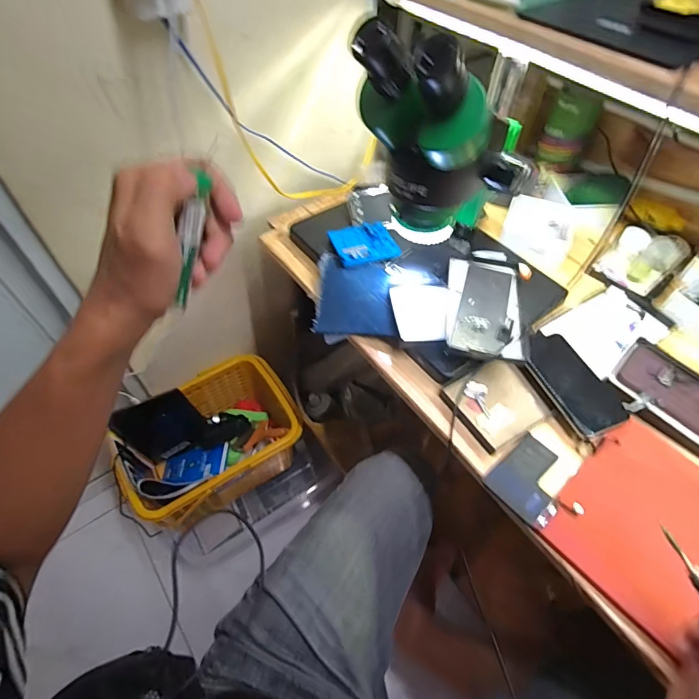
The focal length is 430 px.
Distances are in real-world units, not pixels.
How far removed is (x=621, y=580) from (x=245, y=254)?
0.76 m

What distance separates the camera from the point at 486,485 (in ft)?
1.53

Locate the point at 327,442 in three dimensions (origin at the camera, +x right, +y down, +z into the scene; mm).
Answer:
(-44, 183, 842)

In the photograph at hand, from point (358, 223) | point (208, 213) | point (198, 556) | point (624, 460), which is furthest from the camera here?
point (198, 556)

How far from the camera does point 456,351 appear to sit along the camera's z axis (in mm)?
522

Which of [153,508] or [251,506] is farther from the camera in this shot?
[251,506]

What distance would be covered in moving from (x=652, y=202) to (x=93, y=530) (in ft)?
4.47

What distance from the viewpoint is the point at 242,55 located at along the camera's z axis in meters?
0.59

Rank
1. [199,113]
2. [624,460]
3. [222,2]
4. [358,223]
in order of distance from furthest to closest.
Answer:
[358,223], [199,113], [222,2], [624,460]

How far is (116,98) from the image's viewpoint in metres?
0.52

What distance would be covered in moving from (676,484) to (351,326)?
41.0 centimetres

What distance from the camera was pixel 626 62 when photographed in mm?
412

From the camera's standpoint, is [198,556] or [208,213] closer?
[208,213]

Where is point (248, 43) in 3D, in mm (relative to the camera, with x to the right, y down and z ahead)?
(-138, -419, 582)

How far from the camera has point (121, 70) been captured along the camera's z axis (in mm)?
509

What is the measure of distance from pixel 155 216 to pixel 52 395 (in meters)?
0.13

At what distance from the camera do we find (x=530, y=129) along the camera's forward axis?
0.78 meters

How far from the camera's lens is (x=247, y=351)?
968 millimetres

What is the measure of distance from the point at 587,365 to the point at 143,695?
1.975 ft

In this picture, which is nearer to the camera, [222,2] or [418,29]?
[222,2]

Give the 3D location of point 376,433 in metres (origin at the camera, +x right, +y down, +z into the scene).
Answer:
(0.055, 0.168, 0.849)

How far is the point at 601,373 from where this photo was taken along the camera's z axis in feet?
1.75

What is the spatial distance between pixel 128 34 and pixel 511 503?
2.224 feet
